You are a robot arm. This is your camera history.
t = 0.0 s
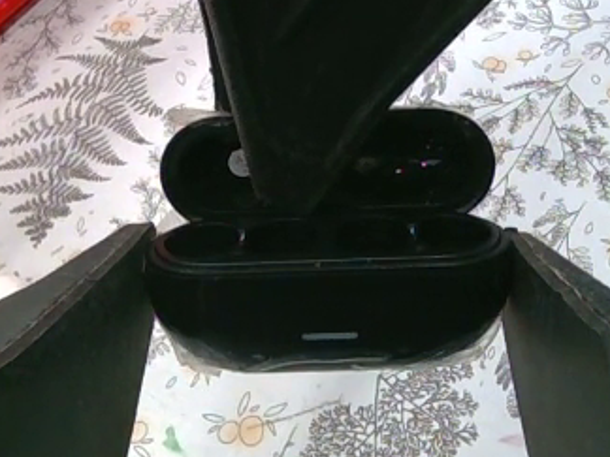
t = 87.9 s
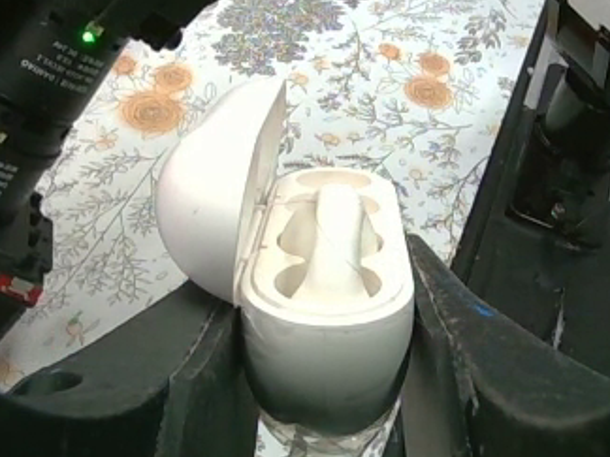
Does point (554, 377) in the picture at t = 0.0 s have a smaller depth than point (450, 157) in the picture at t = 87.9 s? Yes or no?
yes
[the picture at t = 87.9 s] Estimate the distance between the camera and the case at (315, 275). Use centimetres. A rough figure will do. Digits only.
10
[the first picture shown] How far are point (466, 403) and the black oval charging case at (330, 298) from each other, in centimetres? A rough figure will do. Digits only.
20
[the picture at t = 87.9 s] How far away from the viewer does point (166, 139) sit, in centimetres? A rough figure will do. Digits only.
51
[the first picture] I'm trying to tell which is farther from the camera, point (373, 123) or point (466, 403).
point (466, 403)
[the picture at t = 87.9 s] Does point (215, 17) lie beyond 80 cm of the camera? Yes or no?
no
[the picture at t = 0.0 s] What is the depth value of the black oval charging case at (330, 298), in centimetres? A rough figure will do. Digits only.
13
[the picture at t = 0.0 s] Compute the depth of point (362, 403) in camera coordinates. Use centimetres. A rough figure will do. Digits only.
32
